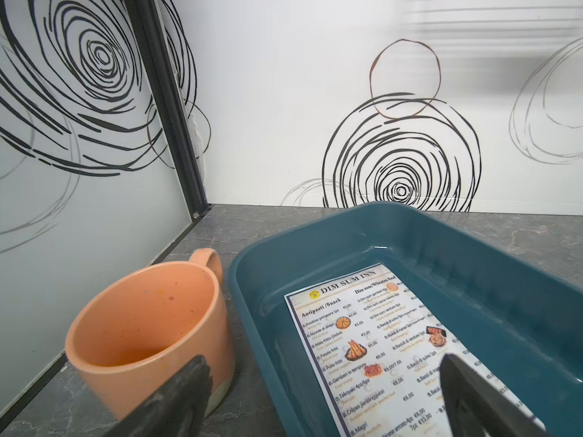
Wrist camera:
<question>Measuring how far the menu at (375, 340) is from the orange mug at (155, 320), with the tape's end hooked on the menu at (375, 340), which way does the tape run across the photo: left or right?</question>
<answer>left</answer>
<question>Moving the orange mug at (155, 320) only sideways to close the gap with the menu at (375, 340), does it go right or left?</question>
<answer>right</answer>
